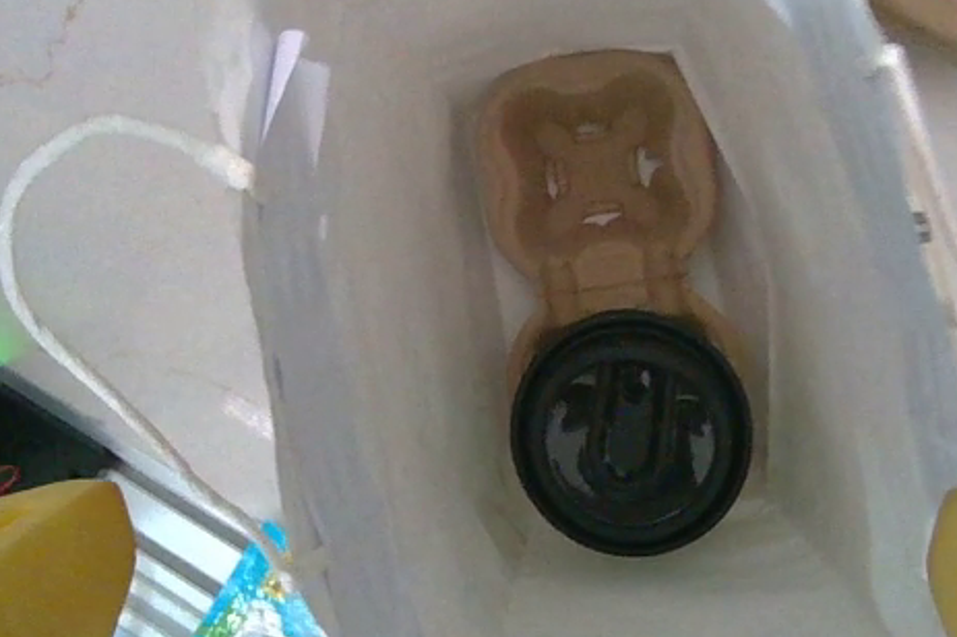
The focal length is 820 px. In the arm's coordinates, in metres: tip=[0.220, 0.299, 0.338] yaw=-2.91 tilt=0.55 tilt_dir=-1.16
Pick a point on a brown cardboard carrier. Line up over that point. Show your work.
Brown cardboard carrier: pixel (590, 172)
Spot straight below the gripper: (588, 370)
Offset right in the image: about -0.003 m
Offset up in the image: about 0.089 m
Image right, in the arm's axes = (cos(yaw), sin(yaw)) = (cos(-2.91), sin(-2.91)) = (-0.973, -0.230)
Image up, in the arm's axes = (-sin(yaw), cos(yaw)) = (0.230, -0.973)
Move = offset right * image right + offset up * image up = -0.003 * (-0.973, -0.230) + 0.089 * (0.230, -0.973) = (0.023, -0.086) m
Goal = tip + move = (0.220, 0.299) + (0.023, -0.086) = (0.243, 0.213) m
Distance to move = sqrt(0.023^2 + (-0.086)^2) = 0.089 m
Lined up before moving (within 0.02 m)? 0.089 >= 0.02, so no
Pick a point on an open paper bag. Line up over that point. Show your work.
Open paper bag: pixel (381, 358)
Spot straight below the gripper: (588, 370)
Offset right in the image: about -0.055 m
Offset up in the image: about 0.008 m
Image right, in the arm's axes = (cos(yaw), sin(yaw)) = (cos(-2.91), sin(-2.91)) = (-0.973, -0.230)
Image up, in the arm's axes = (-sin(yaw), cos(yaw)) = (0.230, -0.973)
Move = offset right * image right + offset up * image up = -0.055 * (-0.973, -0.230) + 0.008 * (0.230, -0.973) = (0.055, 0.005) m
Goal = tip + move = (0.220, 0.299) + (0.055, 0.005) = (0.275, 0.304) m
Distance to move = sqrt(0.055^2 + 0.005^2) = 0.055 m
Lined up before moving (within 0.02 m)? 0.055 >= 0.02, so no
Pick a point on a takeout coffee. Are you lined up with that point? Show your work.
Takeout coffee: pixel (629, 431)
Spot straight below the gripper: (588, 370)
Offset right in the image: about 0.016 m
Offset up in the image: about -0.021 m
Image right, in the arm's axes = (cos(yaw), sin(yaw)) = (cos(-2.91), sin(-2.91)) = (-0.973, -0.230)
Image up, in the arm's axes = (-sin(yaw), cos(yaw)) = (0.230, -0.973)
Move = offset right * image right + offset up * image up = 0.016 * (-0.973, -0.230) + (-0.021) * (0.230, -0.973) = (-0.020, 0.017) m
Goal = tip + move = (0.220, 0.299) + (-0.020, 0.017) = (0.200, 0.316) m
Distance to move = sqrt((-0.020)^2 + 0.017^2) = 0.026 m
Lined up (within 0.02 m)? 0.026 >= 0.02, so no
